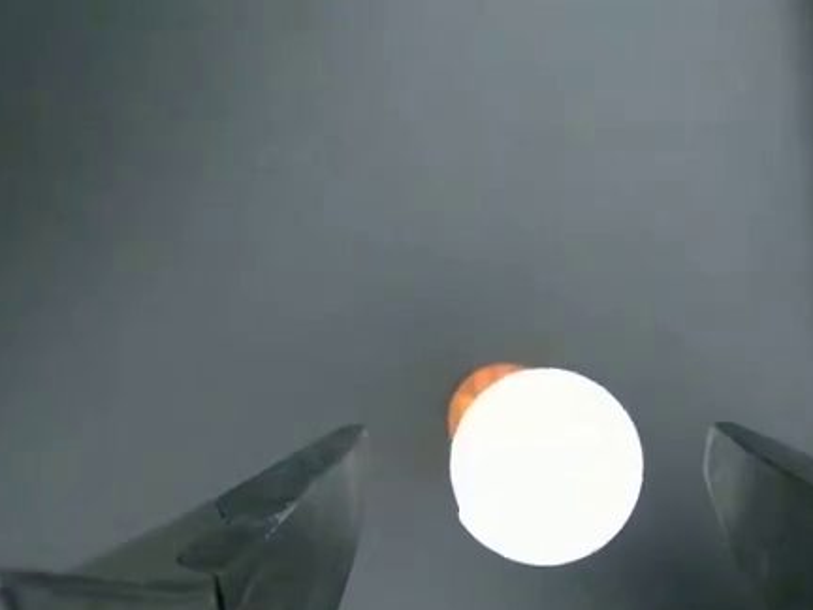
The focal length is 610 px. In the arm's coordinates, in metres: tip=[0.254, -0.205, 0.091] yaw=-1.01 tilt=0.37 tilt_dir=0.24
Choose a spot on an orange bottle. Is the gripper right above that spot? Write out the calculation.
Orange bottle: at (544, 464)
Where the gripper would land: (509, 422)
Error right in the picture: about 0.008 m
Error up in the picture: about -0.010 m
Picture right, in the arm's axes = (cos(yaw), sin(yaw)) = (cos(-1.01), sin(-1.01)) = (0.532, -0.847)
Picture up, in the arm's axes = (-sin(yaw), cos(yaw)) = (0.847, 0.532)
Move = error right * picture right + error up * picture up = 0.008 * (0.532, -0.847) + (-0.010) * (0.847, 0.532) = (-0.004, -0.012) m
New position = tip + move = (0.254, -0.205) + (-0.004, -0.012) = (0.250, -0.217) m
Length of the move = sqrt((-0.004)^2 + (-0.012)^2) = 0.013 m
Lined up (within 0.02 m)? 0.013 < 0.02, so yes
